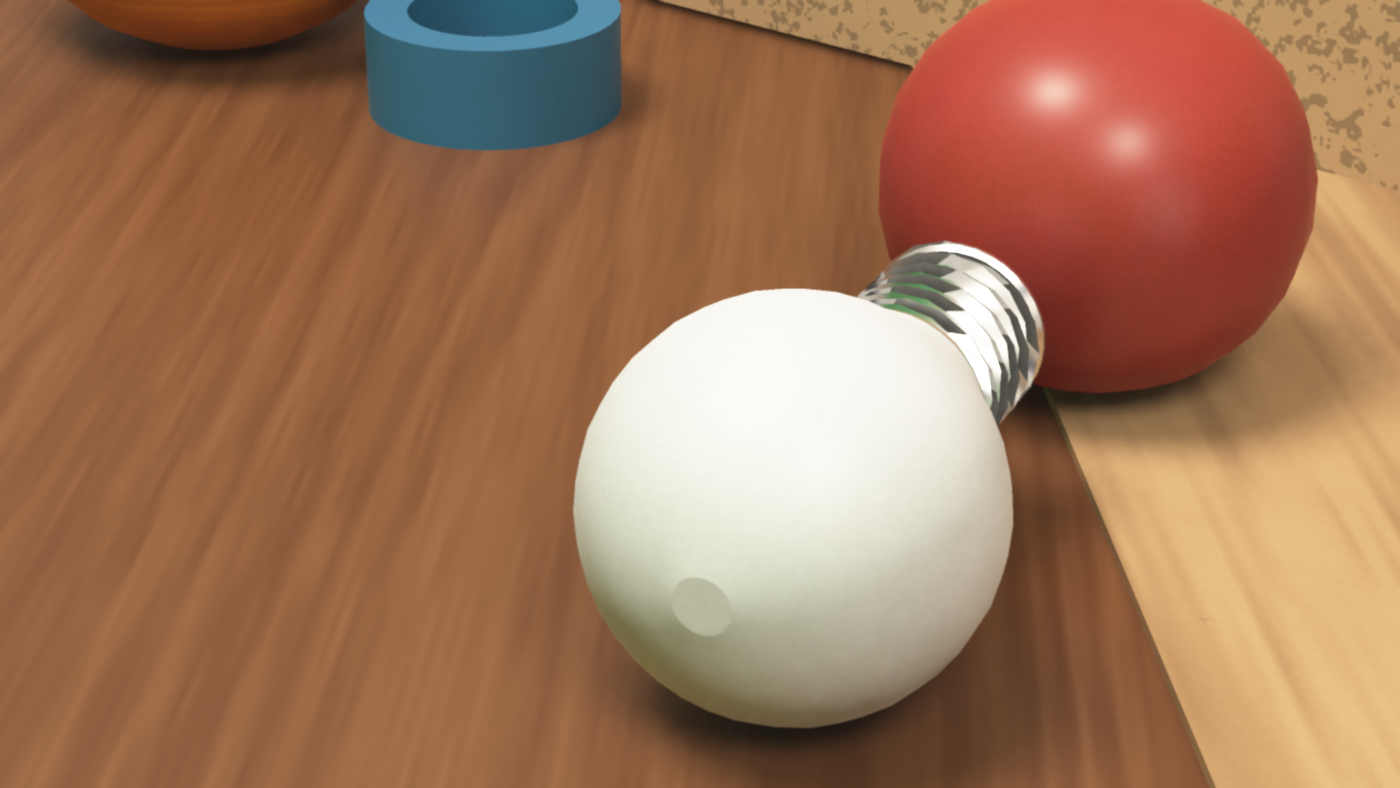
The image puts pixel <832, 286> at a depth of 461 mm.
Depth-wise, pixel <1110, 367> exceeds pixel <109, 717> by 57 mm.
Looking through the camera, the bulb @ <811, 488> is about 312 mm away.
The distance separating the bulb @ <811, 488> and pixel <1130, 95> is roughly 103 mm.
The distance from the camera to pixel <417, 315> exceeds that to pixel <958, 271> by 80 mm.
